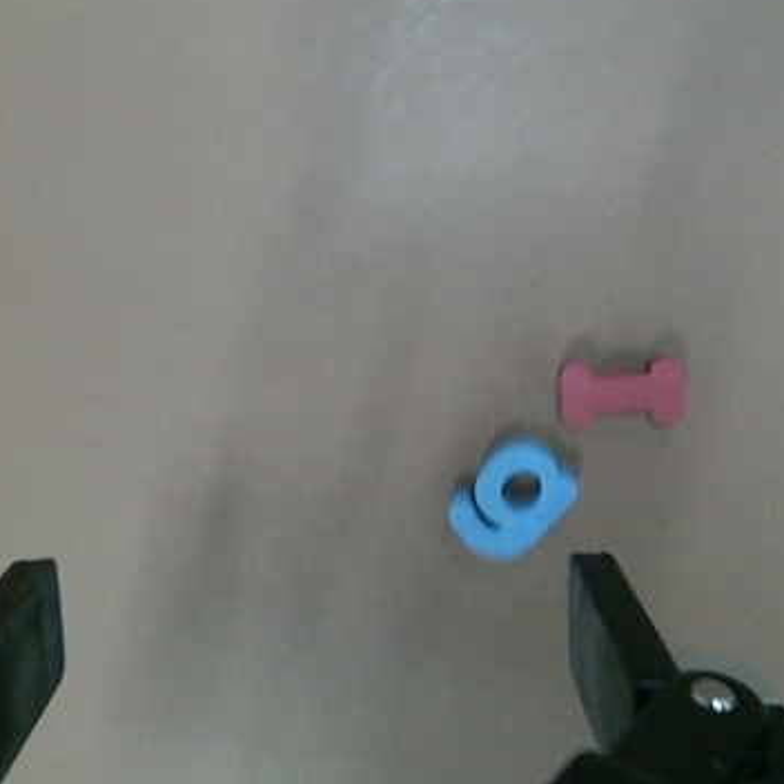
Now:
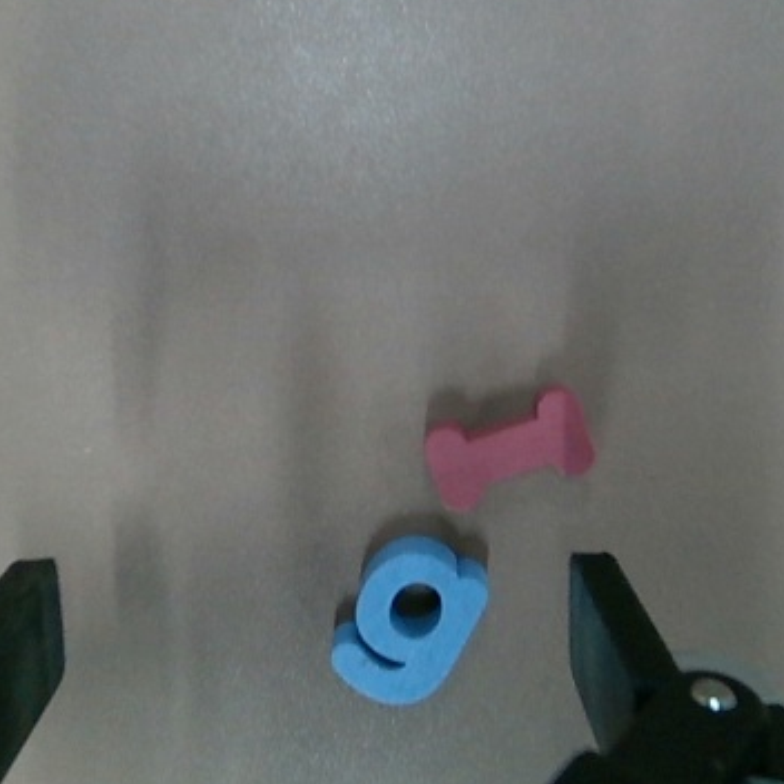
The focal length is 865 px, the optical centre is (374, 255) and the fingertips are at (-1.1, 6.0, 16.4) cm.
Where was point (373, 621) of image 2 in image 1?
[487, 493]
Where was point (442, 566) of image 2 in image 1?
[548, 463]
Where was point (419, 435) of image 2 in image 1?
[555, 366]
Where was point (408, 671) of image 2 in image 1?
[505, 535]
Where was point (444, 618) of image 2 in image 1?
[541, 501]
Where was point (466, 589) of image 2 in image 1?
[561, 485]
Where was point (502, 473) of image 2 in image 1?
[610, 407]
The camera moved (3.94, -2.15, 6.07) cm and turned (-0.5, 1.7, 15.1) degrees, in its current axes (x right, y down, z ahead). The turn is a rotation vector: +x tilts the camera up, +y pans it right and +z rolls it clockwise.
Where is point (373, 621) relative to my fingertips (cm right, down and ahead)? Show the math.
In image 1: (487, 493)
Lens distortion: small
Corrected for the turn = (487, 493) rotated by (0.5, -1.7, -15.1) degrees = (518, 450)
Parallax in y = 450 - 621 = -171 px
Pixels from centre = 450 - 255 = 195 px
Depth = (focal length * move down - pixels from centre * move ahead) / parallax = (865 * (-2.15) - 195 * 6.07) / (-171) = (-1859.75 - 1183.65) / (-171) = -3043.4 / (-171) = 17.8 cm
Right of the camera = (x - centre x) * depth / focal length = (373 - 374) * 17.8 / 865 = 0.0 cm
Down from the camera = (y - centre y) * depth / focal length = (621 - 255) * 17.8 / 865 = 7.5 cm
Offset = (right, down, depth) - fingertips = (0.0, 7.5, 17.8) - (-1.1, 6.0, 16.4) = (1.1, 1.5, 1.4) cm
Between the fingers? maybe
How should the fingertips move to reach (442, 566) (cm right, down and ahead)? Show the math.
In image 1: (548, 463)
Lens distortion: small
Corrected for the turn = (548, 463) rotated by (0.5, -1.7, -15.1) degrees = (568, 405)
Parallax in y = 405 - 566 = -161 px
Pixels from centre = 405 - 255 = 150 px
Depth = (focal length * move down - pixels from centre * move ahead) / parallax = (865 * (-2.15) - 150 * 6.07) / (-161) = (-1859.75 - 910.5) / (-161) = -2770.25 / (-161) = 17.2 cm
Right of the camera = (x - centre x) * depth / focal length = (442 - 374) * 17.2 / 865 = 1.4 cm
Down from the camera = (y - centre y) * depth / focal length = (566 - 255) * 17.2 / 865 = 6.2 cm
Offset = (right, down, depth) - fingertips = (1.4, 6.2, 17.2) - (-1.1, 6.0, 16.4) = (2.5, 0.2, 0.8) cm
Between the fingers? maybe
